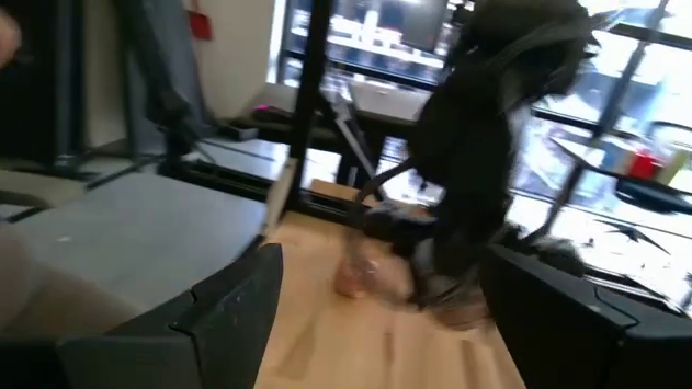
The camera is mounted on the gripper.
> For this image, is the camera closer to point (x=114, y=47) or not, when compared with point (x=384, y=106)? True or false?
false
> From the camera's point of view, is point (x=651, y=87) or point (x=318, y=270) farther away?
point (x=651, y=87)
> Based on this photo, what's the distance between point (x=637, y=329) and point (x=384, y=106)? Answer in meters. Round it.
1.1
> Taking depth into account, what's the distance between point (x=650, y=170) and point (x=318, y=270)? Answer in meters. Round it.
2.3
